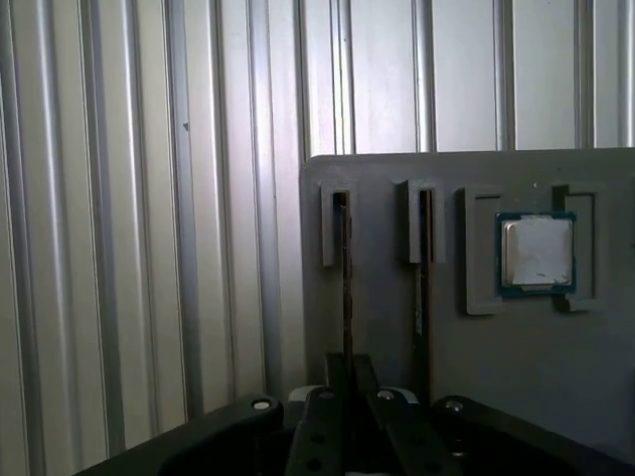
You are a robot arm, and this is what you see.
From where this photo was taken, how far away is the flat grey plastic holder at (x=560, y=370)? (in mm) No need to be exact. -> around 189 mm
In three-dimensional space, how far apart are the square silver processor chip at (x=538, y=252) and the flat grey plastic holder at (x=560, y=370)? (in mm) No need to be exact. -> around 62 mm
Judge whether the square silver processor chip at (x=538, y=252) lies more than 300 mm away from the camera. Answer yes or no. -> no
